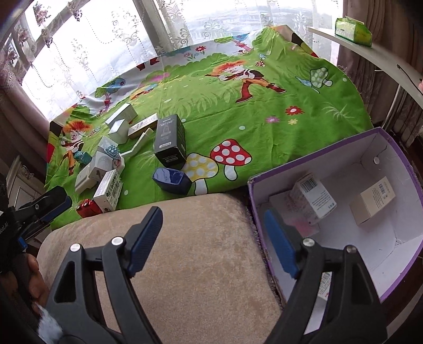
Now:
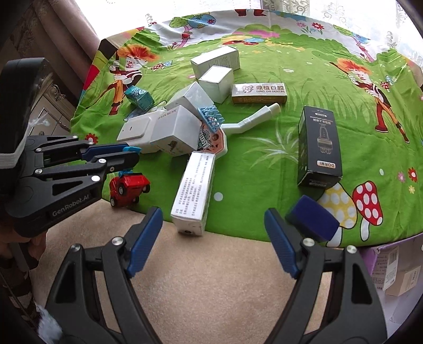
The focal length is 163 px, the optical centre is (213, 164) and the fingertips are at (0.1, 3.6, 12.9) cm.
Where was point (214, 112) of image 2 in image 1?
[111, 148]
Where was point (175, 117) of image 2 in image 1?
[95, 158]
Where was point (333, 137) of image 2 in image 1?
[172, 128]
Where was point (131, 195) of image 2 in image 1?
[86, 211]
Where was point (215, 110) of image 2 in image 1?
[111, 147]
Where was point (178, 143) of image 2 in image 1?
[100, 171]
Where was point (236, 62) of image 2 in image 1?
[132, 112]
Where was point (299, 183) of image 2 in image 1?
[165, 165]
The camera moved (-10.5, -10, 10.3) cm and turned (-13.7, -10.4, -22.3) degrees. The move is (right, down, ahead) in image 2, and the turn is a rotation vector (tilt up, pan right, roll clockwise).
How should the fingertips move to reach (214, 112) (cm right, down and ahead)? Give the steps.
Same point in image 1: (111, 148)
Lens distortion: too large to triangulate
Estimated depth ≈ 16.1 cm
Right of the camera ≈ 0.1 cm
Down from the camera ≈ -5.3 cm
Offset = (right, down, depth) - fingertips = (0.1, -5.3, 16.1) - (0.1, 3.6, 12.9) = (0.0, -8.9, 3.2) cm
Between the fingers? no
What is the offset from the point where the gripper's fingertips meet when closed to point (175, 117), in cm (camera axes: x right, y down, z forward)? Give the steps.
Same point in image 1: (95, 158)
Lens distortion: too large to triangulate
Estimated depth ≈ 16.3 cm
Right of the camera ≈ -4.0 cm
Down from the camera ≈ -5.0 cm
Offset = (right, down, depth) - fingertips = (-4.0, -5.0, 16.3) - (0.1, 3.6, 12.9) = (-4.1, -8.6, 3.4) cm
Between the fingers? no
